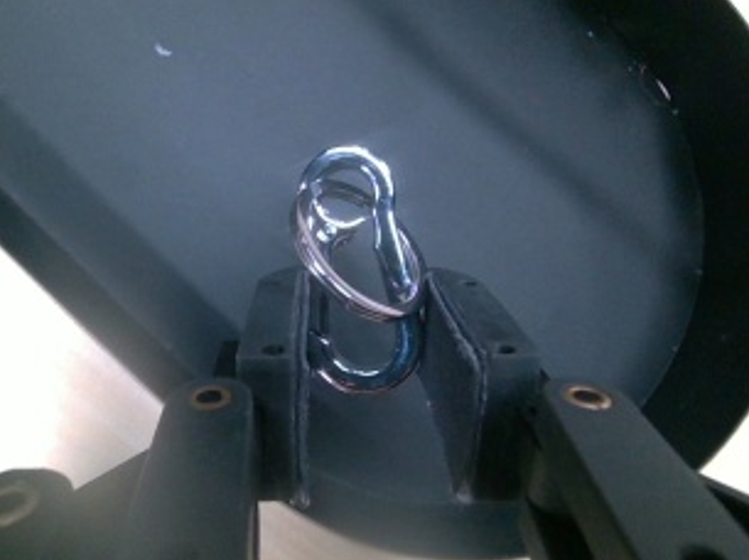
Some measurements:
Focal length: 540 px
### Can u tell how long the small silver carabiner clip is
At its longest, the small silver carabiner clip measures roughly 5.5 cm.

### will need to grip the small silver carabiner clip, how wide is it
A gripper closing on the small silver carabiner clip needs an opening of about 2.2 cm.

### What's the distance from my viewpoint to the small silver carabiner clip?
As far as I can tell, the small silver carabiner clip is 12.2 cm from the camera.

